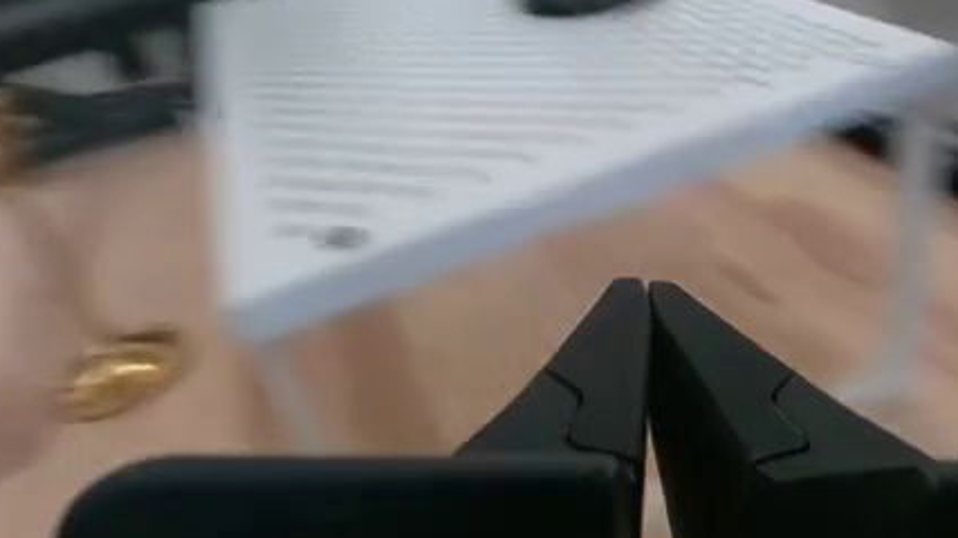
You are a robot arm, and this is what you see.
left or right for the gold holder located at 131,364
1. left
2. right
1
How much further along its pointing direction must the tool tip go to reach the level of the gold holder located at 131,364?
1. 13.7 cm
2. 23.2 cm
2
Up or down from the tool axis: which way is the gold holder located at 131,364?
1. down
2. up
1
